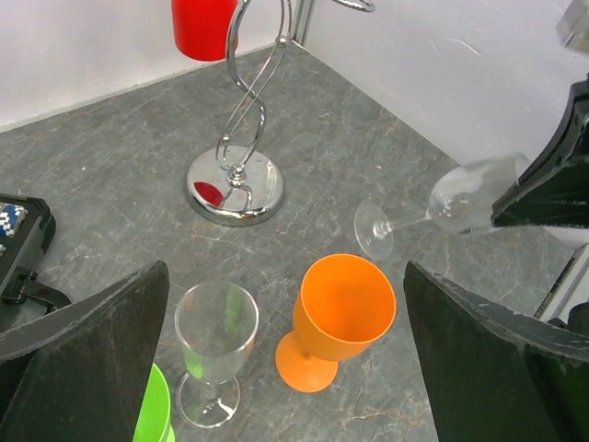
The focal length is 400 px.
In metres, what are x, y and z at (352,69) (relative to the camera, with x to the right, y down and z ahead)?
(0.128, -0.332, 0.871)

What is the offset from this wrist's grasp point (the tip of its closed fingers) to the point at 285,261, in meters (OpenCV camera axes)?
(-0.010, 0.035, 0.389)

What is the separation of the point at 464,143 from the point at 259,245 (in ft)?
1.55

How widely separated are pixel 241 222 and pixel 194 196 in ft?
0.24

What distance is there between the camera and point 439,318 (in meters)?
0.11

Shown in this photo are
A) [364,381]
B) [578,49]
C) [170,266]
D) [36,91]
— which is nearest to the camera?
[578,49]

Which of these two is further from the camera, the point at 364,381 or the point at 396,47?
the point at 396,47

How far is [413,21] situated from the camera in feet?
2.38

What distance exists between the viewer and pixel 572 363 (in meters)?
0.06

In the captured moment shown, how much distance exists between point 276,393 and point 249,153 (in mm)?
314

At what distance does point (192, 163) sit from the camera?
1.929 feet

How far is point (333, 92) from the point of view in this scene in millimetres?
802

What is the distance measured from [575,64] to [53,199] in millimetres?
766

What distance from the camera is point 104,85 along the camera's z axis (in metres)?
0.67

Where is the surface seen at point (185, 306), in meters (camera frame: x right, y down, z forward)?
(-0.071, 0.056, 0.260)

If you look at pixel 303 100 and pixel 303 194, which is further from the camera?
pixel 303 100

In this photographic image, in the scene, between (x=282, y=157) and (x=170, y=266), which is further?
(x=282, y=157)

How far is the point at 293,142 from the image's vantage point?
26.97 inches

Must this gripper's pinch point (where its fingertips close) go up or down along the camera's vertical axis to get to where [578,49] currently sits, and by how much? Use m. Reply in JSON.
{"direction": "up", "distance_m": 0.122}

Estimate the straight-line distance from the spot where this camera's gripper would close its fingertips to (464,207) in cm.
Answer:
26.9

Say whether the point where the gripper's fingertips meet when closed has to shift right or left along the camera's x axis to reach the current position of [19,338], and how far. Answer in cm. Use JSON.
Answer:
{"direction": "left", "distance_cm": 5.3}

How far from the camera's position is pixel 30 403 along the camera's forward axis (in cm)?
6.9

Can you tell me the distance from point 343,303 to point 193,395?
0.19 m

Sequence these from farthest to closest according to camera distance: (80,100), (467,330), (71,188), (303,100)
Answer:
(303,100), (80,100), (71,188), (467,330)

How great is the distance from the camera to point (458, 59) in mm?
700

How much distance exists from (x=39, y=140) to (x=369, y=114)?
56.6 centimetres

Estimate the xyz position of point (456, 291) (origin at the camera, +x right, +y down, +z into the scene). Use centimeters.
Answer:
(4.5, 2.0, 11.0)
